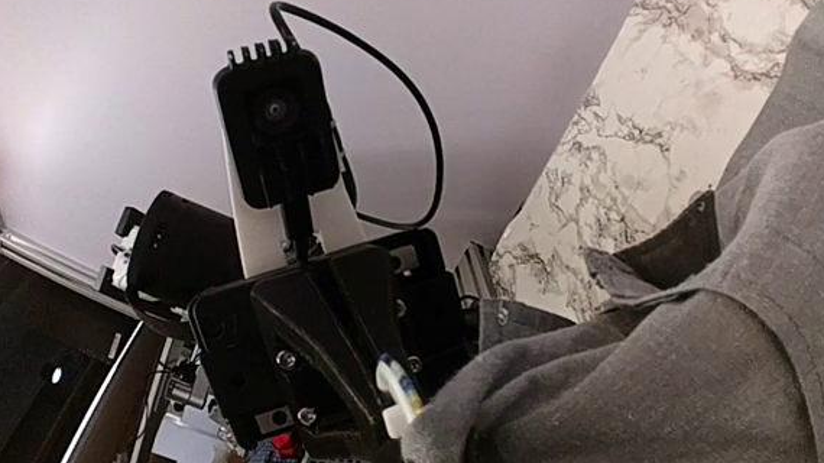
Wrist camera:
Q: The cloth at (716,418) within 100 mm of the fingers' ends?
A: yes
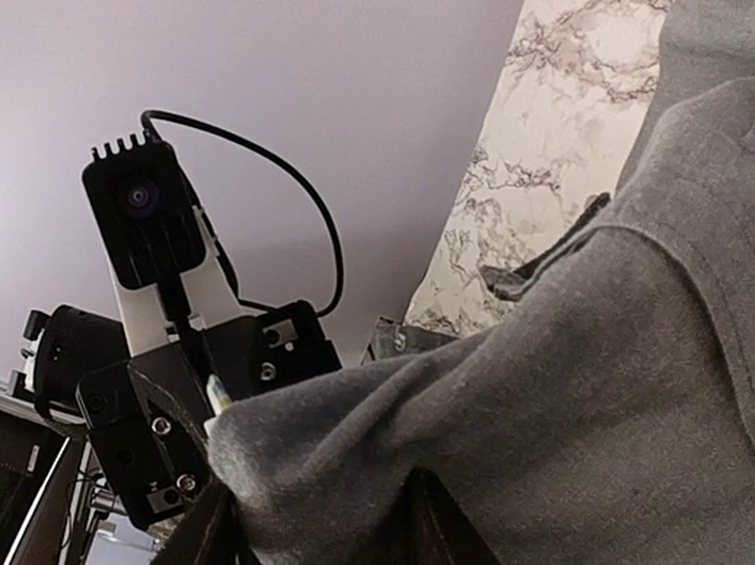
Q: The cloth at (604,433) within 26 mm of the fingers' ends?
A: no
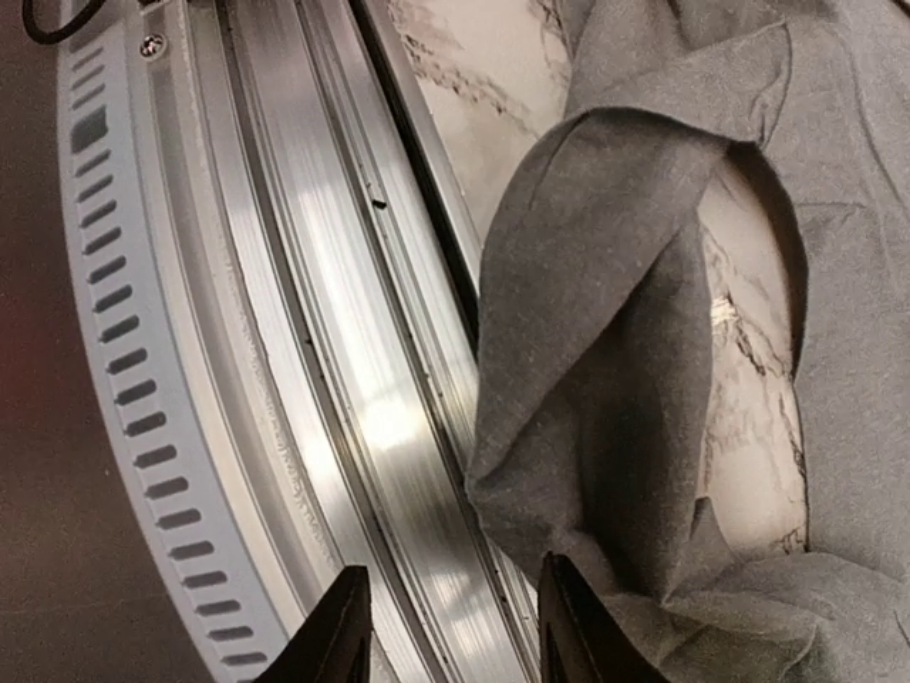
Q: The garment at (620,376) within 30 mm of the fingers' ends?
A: no
